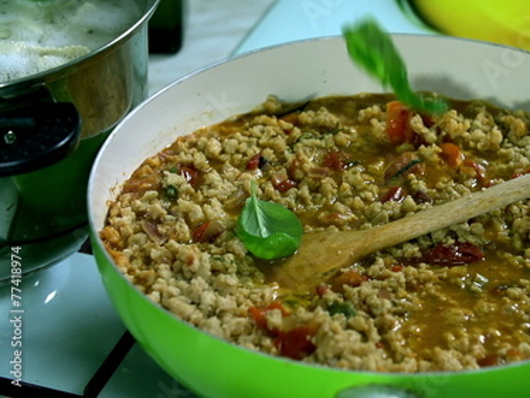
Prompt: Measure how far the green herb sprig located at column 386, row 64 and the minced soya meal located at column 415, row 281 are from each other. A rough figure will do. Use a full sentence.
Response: The Euclidean distance from the green herb sprig located at column 386, row 64 to the minced soya meal located at column 415, row 281 measures 11 centimetres.

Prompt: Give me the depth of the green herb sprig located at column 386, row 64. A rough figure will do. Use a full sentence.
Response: The estimated depth of the green herb sprig located at column 386, row 64 from the camera is 65 centimetres.

